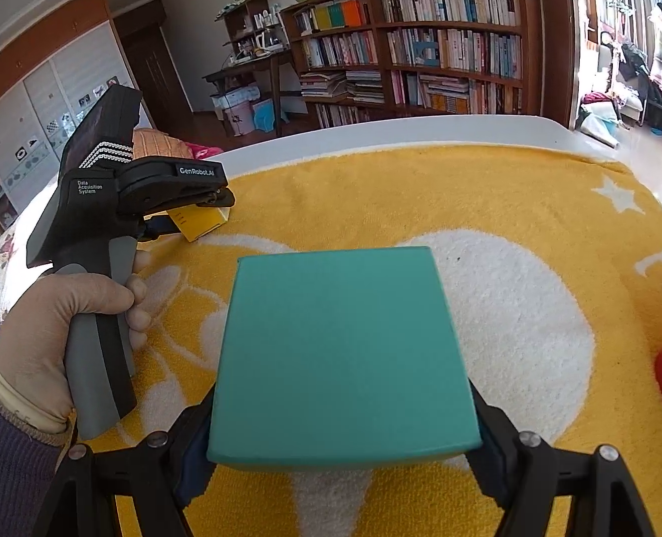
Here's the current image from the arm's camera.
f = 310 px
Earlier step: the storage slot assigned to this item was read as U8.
Tell me how far into the scene the teal box at pixel 342,358 sits, measured from the camera. Close to 0.090 m.
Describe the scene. A gripper holds a box over a surface covered with a yellow and white patterned cloth. On the left, a gloved hand holds another gripper device with a small yellow item at its tip. Bookshelves full of books and a desk stand in the background.
Find the depth of the point at 479,356. It's 0.133 m away.
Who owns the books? Can't tell from the photo
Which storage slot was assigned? The assigned storage slot was U8.
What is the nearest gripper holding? A teal box
Is the point at 368,315 at a shallower depth than the point at 140,255? Answer yes or no. yes
